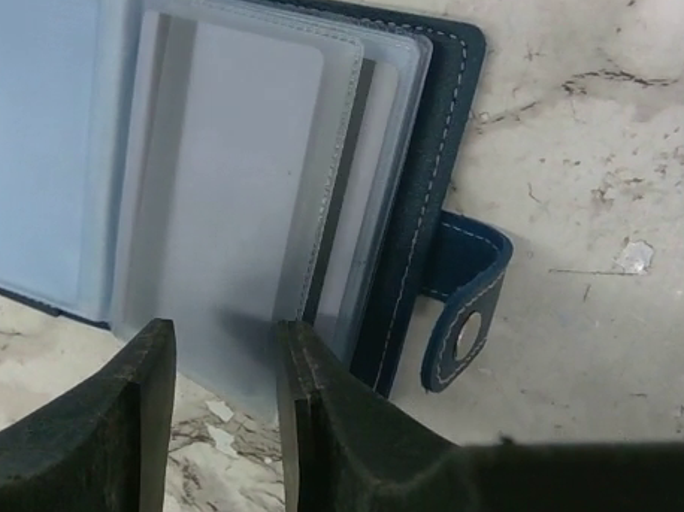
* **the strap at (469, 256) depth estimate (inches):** 6
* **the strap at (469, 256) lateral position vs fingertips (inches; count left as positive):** -2
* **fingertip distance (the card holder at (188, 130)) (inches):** 2
